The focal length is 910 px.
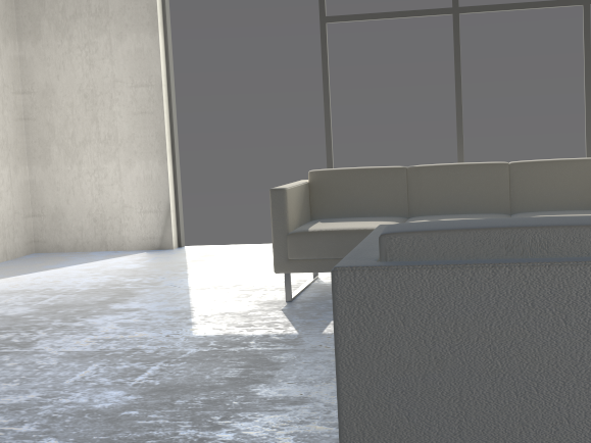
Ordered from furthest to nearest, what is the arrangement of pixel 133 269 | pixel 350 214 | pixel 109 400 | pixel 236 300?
pixel 133 269 → pixel 350 214 → pixel 236 300 → pixel 109 400

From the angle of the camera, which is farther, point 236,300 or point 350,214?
point 350,214

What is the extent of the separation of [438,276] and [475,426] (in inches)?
11.7

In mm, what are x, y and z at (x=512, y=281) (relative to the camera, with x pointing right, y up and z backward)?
(406, -112, -1673)

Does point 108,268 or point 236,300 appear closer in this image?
point 236,300

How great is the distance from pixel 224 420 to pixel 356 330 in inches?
45.3

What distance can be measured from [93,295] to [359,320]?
375 centimetres

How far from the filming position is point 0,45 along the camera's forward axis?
23.5ft

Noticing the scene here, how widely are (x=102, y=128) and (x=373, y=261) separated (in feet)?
19.2

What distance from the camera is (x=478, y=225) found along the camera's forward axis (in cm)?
177

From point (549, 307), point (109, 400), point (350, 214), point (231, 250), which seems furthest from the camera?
point (231, 250)

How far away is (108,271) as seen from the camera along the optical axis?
20.5 ft

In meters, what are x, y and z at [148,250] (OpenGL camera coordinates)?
(-1.18, -0.23, -7.32)

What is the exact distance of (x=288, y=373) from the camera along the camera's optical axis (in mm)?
3276

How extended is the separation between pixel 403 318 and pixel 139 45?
5868 mm

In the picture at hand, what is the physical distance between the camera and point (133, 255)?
23.1 feet

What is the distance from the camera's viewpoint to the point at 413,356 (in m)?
1.73

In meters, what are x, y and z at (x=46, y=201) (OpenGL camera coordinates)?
(-2.03, 0.16, -7.49)

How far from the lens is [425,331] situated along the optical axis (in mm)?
1717

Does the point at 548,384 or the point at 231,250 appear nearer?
the point at 548,384

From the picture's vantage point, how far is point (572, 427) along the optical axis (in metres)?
1.68

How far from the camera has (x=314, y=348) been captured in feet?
11.9

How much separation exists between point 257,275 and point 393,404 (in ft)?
13.0
